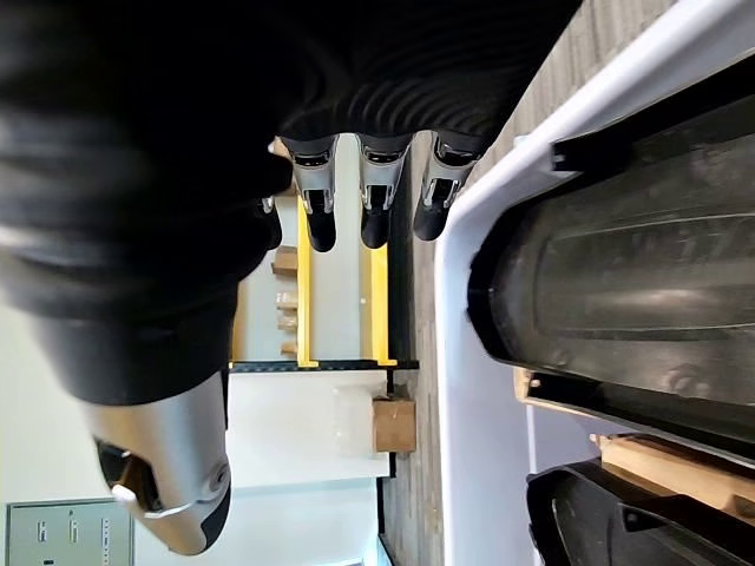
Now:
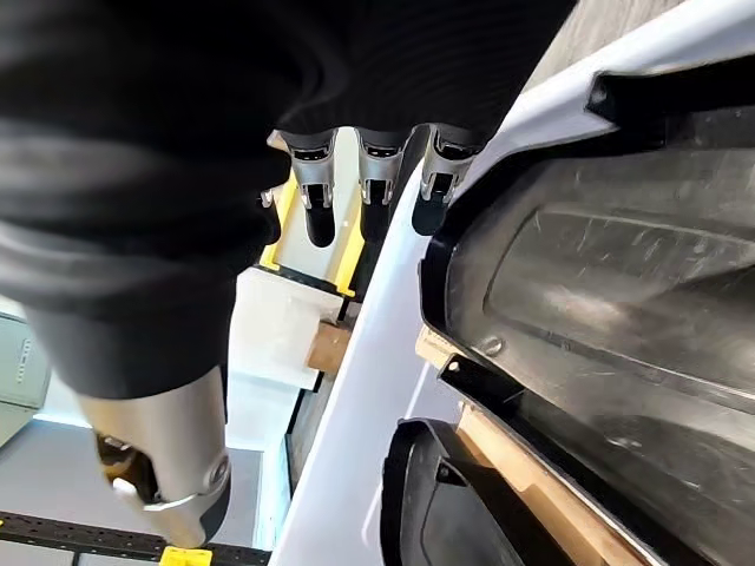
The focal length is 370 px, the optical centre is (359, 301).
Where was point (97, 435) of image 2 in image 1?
on the gripper
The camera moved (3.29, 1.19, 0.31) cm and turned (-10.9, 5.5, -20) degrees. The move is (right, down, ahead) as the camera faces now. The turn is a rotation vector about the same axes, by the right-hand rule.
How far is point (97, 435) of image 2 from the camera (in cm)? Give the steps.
In image 1: it moves with the camera, so can't triangulate
Depth by eye ≈ 7.3 cm
